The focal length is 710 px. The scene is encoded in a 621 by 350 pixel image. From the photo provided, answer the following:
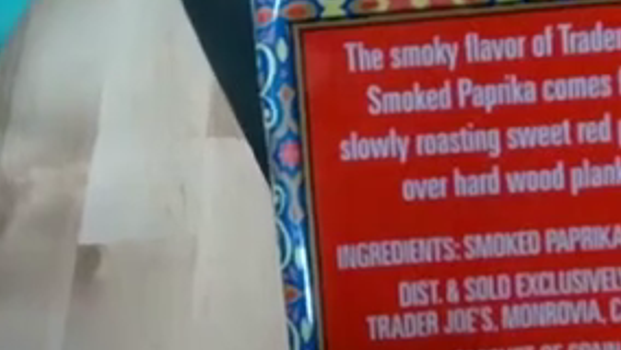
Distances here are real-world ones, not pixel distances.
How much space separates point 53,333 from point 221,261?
6.1cm

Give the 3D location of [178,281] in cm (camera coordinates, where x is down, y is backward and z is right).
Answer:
(3.9, -27.0, -4.6)

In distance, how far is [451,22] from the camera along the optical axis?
2.33 inches

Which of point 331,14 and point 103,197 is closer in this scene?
point 331,14

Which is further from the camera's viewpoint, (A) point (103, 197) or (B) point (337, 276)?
(A) point (103, 197)

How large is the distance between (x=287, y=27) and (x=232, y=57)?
0.018 m

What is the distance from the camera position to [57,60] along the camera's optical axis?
13.22 inches

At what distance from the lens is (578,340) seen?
0.055 metres

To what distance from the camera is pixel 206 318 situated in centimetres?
26.1

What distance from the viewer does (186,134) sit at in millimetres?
305

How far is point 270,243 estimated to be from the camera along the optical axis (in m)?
0.273

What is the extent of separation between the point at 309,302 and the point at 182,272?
0.712 feet

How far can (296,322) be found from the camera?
0.203 ft

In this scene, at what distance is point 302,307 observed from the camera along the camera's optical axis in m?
0.061

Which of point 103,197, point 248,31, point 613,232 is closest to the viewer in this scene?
point 613,232

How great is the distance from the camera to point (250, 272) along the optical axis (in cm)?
26.8

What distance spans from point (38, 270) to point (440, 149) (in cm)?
25.0

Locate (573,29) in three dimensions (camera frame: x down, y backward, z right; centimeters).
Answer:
(-1.2, -5.6, 2.2)

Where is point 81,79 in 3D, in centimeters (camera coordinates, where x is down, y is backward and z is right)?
(-3.9, -32.8, -9.2)

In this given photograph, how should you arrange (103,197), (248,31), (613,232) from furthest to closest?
(103,197) > (248,31) > (613,232)

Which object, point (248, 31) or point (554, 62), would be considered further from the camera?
point (248, 31)
